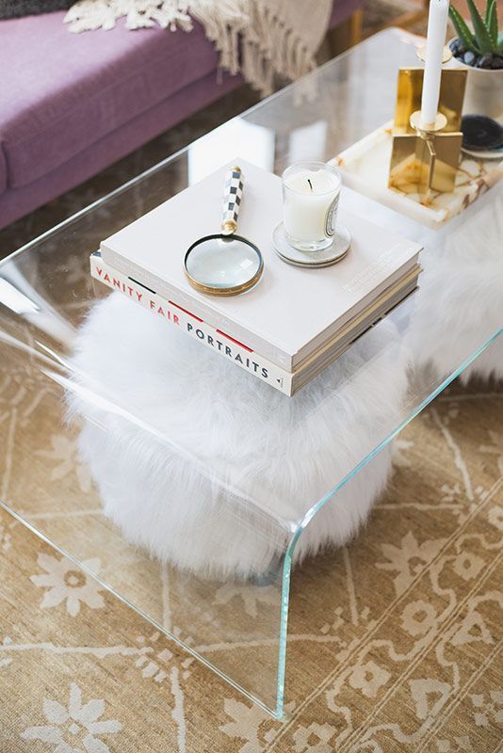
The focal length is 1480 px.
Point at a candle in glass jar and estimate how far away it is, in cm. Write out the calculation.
Pixel: (310, 204)
Edges: (309, 249), (312, 163)
Size in pixels = √((312 - 309)² + (249 - 163)²) = 86 px
Actual size ≈ 9.4 cm
Distance = focal length · actual size / size in pixels = 1480 · 9.4 / 86 = 161.8 cm
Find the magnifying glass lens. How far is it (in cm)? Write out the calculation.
Pixel: (222, 263)
Edges: (186, 263), (260, 262)
Size in pixels = √((260 - 186)² + (263 - 262)²) = 74 px
Actual size ≈ 8.1 cm
Distance = focal length · actual size / size in pixels = 1480 · 8.1 / 74 = 162.0 cm
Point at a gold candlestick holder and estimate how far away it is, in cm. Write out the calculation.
Pixel: (429, 140)
Edges: (421, 198), (443, 71)
Size in pixels = √((443 - 421)² + (198 - 71)²) = 129 px
Actual size ≈ 15.6 cm
Distance = focal length · actual size / size in pixels = 1480 · 15.6 / 129 = 179.0 cm
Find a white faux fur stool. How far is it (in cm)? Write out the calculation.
Pixel: (223, 440)
Edges: (71, 412), (387, 472)
Size in pixels = √((387 - 71)² + (472 - 412)²) = 322 px
Actual size ≈ 34.6 cm
Distance = focal length · actual size / size in pixels = 1480 · 34.6 / 322 = 159.0 cm
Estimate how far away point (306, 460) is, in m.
1.514
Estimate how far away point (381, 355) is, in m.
1.624
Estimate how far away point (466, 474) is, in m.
1.867
